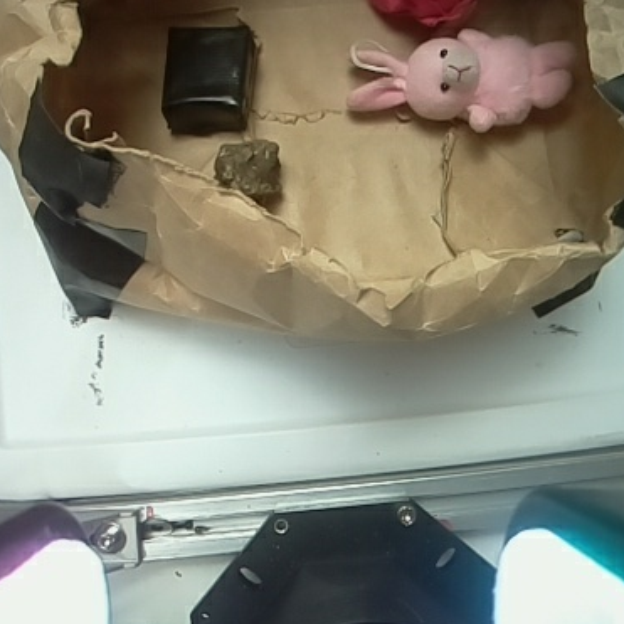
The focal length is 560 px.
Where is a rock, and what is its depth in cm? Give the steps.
Position in the image: (248, 167)
Opposite edges: (215, 173), (279, 169)
Span in the image = sqrt((279 - 215)^2 + (173 - 169)^2) = 64 px
Actual span: about 3.1 cm
Depth = focal length * actual span / span in the image = 560 * 3.1 / 64 = 27.1 cm
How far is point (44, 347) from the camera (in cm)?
28.9
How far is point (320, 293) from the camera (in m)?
0.165
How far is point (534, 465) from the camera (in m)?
0.276
